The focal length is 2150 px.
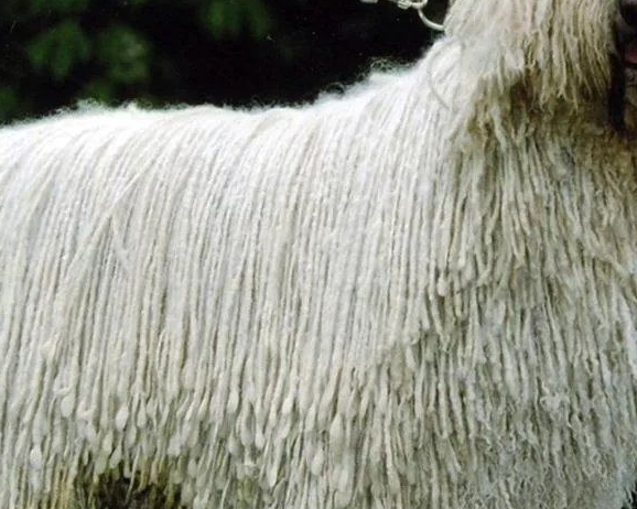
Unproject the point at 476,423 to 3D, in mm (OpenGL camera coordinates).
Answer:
(376, -402, -5106)

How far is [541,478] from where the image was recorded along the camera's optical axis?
520 centimetres

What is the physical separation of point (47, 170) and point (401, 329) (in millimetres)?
1075

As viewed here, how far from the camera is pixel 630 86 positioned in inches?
194

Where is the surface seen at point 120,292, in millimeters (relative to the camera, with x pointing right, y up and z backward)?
(-494, -95, -5384)

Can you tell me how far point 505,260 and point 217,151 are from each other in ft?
2.81

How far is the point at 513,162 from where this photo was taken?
16.8 ft

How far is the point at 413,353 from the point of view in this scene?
5.10 metres

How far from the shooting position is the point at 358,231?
206 inches

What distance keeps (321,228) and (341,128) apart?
285 mm

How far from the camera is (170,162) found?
5495 millimetres

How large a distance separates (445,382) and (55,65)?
4.17 metres

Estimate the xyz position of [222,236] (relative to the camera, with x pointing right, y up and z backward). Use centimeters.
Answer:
(-24, 5, -537)

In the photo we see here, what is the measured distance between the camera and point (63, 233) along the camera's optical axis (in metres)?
5.46

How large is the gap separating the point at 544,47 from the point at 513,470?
1.02m

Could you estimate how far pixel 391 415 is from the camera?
5.12m

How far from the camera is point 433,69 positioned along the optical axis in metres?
5.27

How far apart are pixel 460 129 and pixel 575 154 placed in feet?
0.92
